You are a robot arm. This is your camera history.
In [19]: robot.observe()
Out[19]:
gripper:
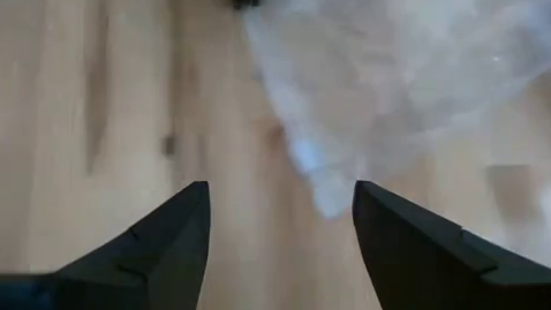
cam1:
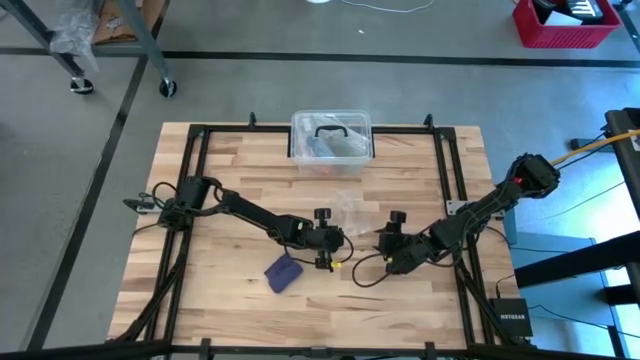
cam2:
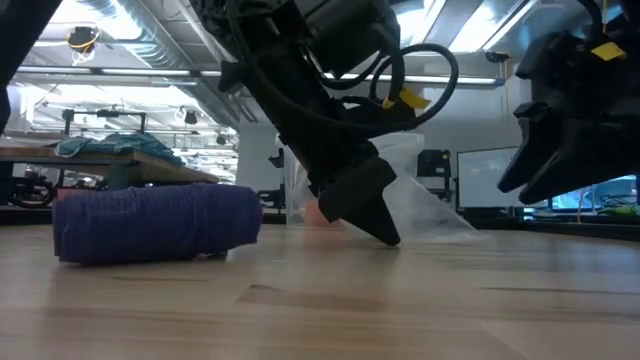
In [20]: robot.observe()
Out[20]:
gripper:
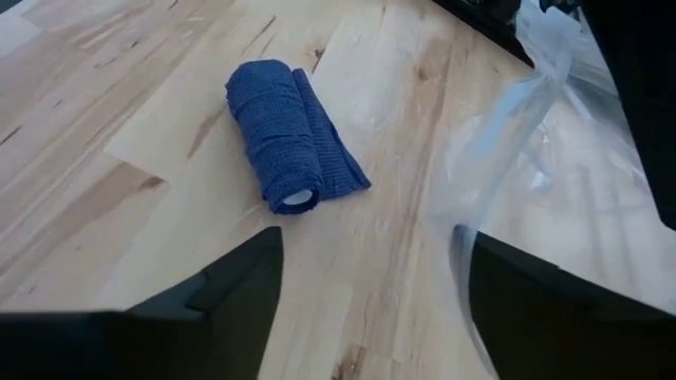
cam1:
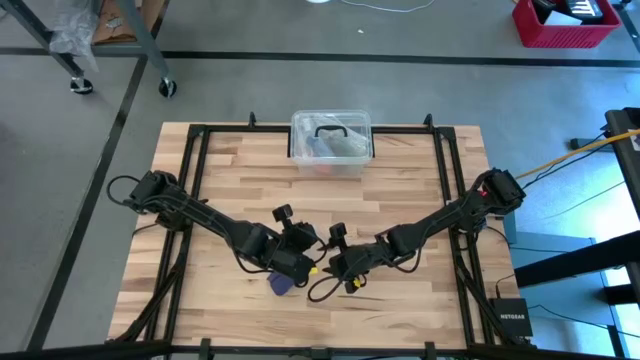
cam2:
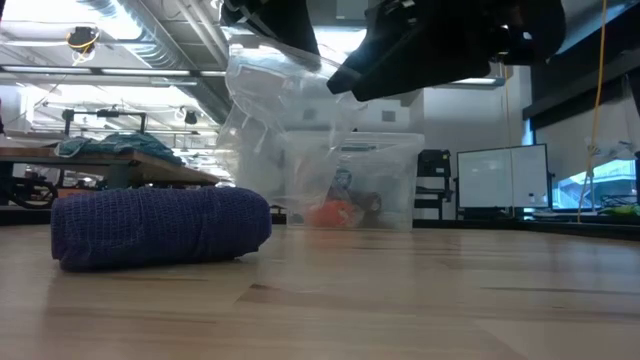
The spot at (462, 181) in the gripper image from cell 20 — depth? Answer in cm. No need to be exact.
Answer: 32 centimeters
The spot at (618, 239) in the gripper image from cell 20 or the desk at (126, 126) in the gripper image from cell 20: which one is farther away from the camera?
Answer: the spot at (618, 239) in the gripper image from cell 20
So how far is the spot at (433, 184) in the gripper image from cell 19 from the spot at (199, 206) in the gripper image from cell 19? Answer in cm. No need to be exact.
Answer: 14 centimeters
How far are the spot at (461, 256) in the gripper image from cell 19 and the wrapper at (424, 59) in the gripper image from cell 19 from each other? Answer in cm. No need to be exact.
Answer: 18 centimeters
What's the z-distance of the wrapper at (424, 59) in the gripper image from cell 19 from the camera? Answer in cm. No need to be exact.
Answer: 22 centimeters
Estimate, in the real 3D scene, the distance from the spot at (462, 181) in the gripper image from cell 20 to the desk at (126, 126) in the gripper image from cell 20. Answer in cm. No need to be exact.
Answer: 27 centimeters
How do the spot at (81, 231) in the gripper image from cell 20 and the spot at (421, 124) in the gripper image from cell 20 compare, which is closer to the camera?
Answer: the spot at (81, 231) in the gripper image from cell 20
